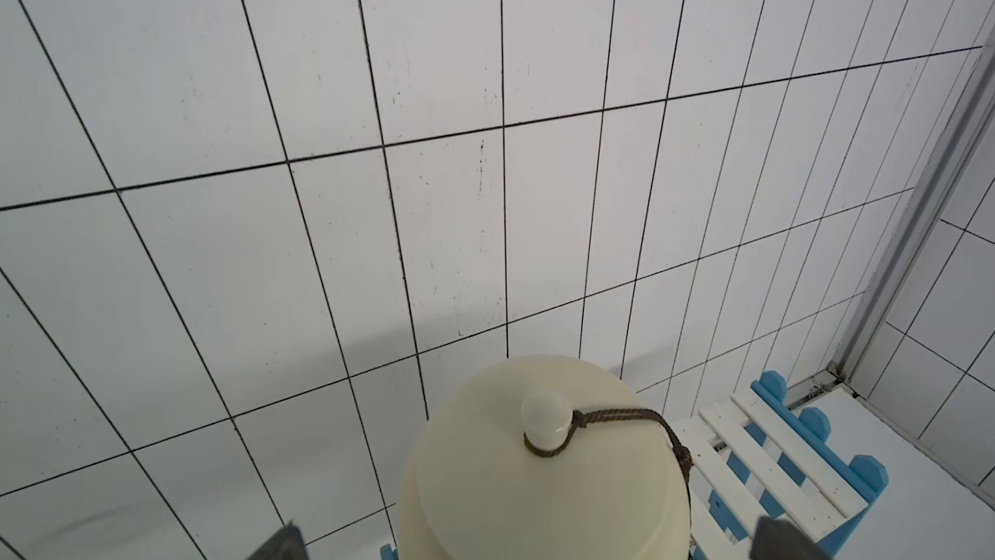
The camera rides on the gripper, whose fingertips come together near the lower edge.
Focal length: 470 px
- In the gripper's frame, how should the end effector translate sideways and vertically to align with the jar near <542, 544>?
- Right 0.007 meters / down 0.060 meters.
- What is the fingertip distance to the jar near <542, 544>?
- 0.073 meters.
